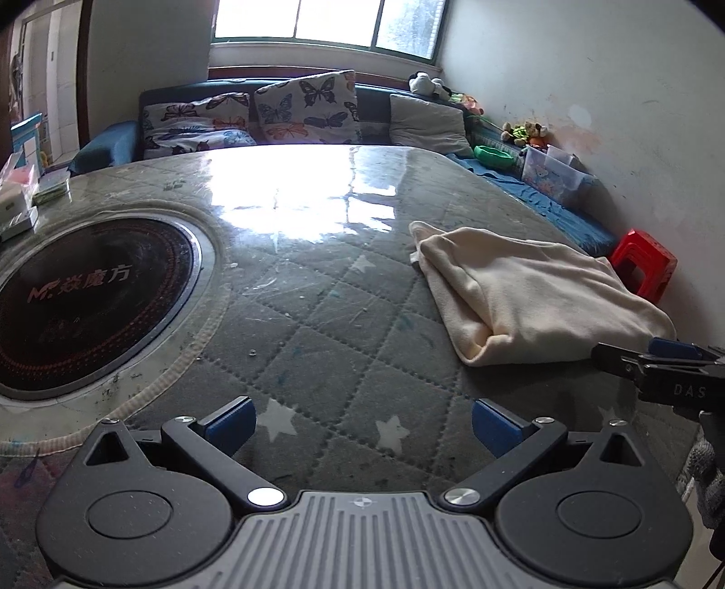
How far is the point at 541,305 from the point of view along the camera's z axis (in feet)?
0.770

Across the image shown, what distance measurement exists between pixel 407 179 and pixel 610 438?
45.0cm

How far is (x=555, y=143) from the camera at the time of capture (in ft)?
5.734

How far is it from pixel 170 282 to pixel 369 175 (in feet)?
1.040

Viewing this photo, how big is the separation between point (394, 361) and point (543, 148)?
2.184m

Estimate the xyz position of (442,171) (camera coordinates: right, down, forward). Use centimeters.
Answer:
(13.0, -25.0, 52.5)

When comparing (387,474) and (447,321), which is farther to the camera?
(447,321)

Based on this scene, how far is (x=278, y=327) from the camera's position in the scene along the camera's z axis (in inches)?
8.13

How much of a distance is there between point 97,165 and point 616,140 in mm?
2549

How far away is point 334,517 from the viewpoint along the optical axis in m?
0.058

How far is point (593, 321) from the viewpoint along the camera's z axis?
23.2cm

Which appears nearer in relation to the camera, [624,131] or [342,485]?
[342,485]

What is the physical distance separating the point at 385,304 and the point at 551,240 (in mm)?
303

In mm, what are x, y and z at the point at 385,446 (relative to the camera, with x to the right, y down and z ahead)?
(10, 64, 160)

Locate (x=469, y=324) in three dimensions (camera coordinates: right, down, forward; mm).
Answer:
(69, 4, 219)

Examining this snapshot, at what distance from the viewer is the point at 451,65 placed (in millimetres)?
2308

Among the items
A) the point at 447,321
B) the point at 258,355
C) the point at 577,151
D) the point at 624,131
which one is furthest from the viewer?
the point at 577,151

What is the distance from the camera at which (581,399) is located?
20.1cm

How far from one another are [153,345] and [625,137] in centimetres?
222.8

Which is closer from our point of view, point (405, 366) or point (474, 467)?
point (474, 467)

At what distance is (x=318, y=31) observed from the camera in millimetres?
1959

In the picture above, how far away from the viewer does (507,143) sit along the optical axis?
1.932 m

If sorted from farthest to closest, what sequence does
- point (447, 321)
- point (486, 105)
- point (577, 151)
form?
1. point (486, 105)
2. point (577, 151)
3. point (447, 321)
